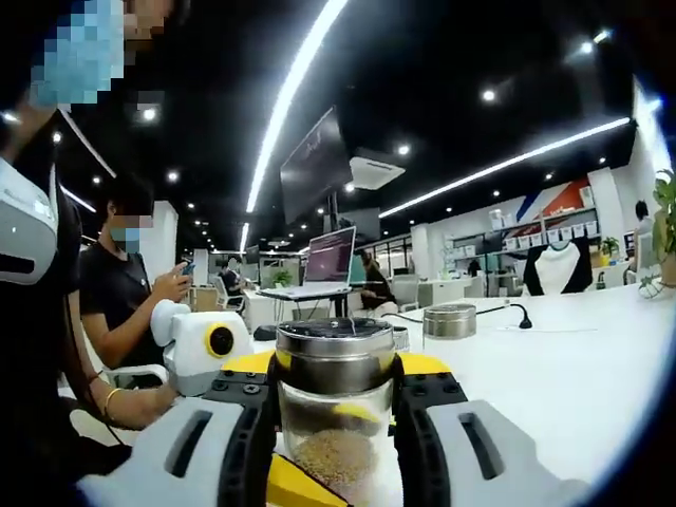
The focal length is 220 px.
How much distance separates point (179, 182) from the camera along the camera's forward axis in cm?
351.4

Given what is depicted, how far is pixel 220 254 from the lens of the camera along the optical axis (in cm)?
585.8

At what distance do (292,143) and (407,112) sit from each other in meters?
1.669

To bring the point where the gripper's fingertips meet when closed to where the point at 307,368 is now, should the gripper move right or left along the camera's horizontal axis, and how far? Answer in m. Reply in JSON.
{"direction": "left", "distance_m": 0.022}

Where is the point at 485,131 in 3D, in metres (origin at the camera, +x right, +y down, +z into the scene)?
(2.278, -1.859, 2.453)

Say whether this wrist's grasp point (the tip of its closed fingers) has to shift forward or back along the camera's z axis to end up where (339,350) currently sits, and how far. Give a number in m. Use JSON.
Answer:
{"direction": "back", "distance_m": 0.048}

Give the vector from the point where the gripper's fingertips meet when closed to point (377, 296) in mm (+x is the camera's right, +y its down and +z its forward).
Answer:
(438, 405, 2215)

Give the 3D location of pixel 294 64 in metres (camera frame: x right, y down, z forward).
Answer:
(-0.334, -1.516, 1.293)

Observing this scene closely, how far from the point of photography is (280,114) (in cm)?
190.4

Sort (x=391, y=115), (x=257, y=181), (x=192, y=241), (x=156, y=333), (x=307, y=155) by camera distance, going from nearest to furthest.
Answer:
(x=156, y=333) → (x=307, y=155) → (x=391, y=115) → (x=257, y=181) → (x=192, y=241)

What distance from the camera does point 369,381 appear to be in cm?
8.1

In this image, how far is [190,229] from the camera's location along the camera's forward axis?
552.1cm

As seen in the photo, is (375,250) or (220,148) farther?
(375,250)

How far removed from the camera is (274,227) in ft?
19.228

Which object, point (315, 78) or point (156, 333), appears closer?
point (156, 333)

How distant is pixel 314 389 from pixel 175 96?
3.006 meters

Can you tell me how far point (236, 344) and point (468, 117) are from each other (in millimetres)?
3441

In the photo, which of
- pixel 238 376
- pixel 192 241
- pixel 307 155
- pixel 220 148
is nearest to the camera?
pixel 238 376

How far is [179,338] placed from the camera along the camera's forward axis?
123mm

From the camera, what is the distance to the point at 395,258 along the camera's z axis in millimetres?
5908

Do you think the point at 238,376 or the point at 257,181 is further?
the point at 257,181

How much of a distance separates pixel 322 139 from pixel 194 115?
2.421 meters

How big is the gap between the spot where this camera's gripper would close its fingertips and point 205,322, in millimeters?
108

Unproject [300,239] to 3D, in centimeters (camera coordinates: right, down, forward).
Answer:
(-91.3, -36.8, 572.9)

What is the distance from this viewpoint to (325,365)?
0.078m

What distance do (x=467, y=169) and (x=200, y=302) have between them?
622.0 centimetres

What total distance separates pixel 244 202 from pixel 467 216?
5556 millimetres
